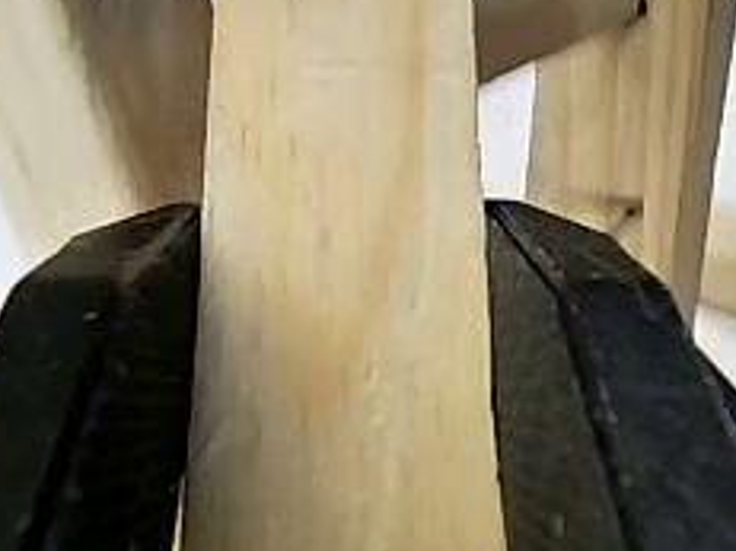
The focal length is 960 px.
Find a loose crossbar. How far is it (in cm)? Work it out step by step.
Position in the image: (348, 46)
Opposite edges: (205, 197), (479, 197)
Size in the image = 479 - 205 = 274 px
Physical size ≈ 2.7 cm
Depth = focal length * physical size / size in the image = 960 * 2.7 / 274 = 9.5 cm
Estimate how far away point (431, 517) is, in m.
0.083
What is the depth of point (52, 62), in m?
0.107
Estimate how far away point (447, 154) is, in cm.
9.5
